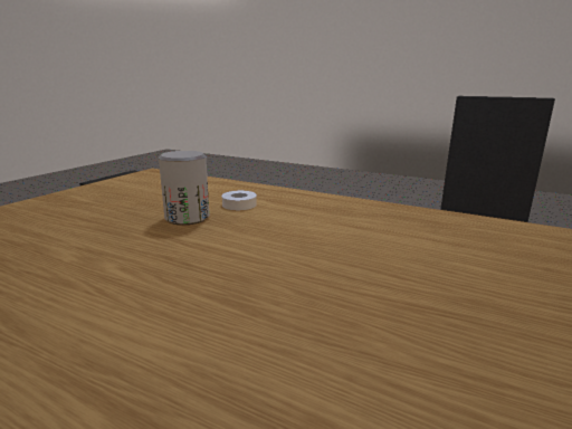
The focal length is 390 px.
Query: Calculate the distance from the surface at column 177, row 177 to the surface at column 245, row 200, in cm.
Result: 14.2 cm
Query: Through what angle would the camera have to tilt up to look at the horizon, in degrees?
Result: 19°
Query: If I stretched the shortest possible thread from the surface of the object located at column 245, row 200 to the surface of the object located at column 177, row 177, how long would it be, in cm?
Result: 4.2 cm
